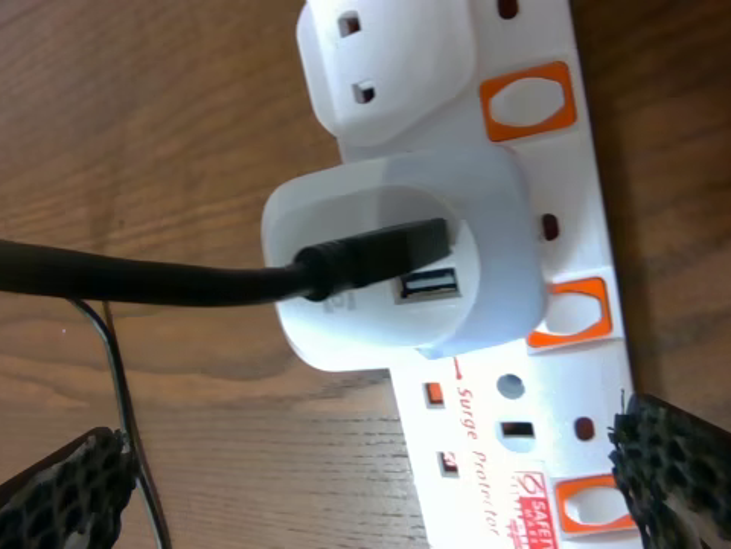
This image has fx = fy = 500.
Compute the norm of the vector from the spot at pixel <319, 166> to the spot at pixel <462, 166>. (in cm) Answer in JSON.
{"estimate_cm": 8.4}
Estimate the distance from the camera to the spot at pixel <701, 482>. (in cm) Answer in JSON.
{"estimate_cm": 7.4}
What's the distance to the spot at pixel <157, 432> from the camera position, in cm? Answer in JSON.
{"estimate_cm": 24.7}
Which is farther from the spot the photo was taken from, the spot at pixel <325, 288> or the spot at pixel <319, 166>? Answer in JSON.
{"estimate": "spot at pixel <319, 166>"}
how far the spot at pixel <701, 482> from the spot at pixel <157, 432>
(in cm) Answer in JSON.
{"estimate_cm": 23.7}
